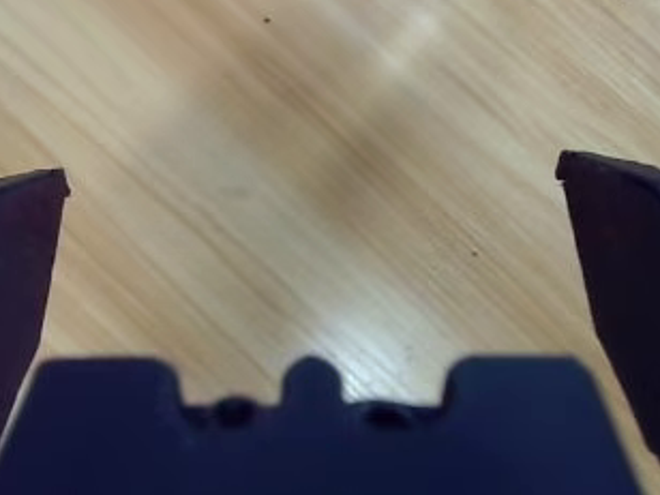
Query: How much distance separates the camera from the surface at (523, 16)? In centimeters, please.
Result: About 33.4cm.
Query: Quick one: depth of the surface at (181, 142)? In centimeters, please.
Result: About 31.7cm.
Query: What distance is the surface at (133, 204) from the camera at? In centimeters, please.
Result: About 31.3cm.
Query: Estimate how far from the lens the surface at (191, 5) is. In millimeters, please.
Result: About 321mm.
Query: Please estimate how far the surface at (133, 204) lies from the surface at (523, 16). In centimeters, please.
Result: About 22.6cm.
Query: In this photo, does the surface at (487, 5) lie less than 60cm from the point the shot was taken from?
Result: Yes.
